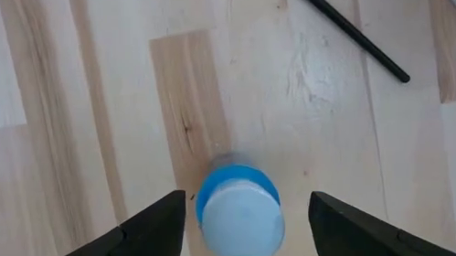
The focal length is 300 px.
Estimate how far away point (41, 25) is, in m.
0.185
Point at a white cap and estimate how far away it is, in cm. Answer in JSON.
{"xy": [243, 225], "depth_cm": 10.7}
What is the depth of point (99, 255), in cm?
6.1
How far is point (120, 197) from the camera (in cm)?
19.4
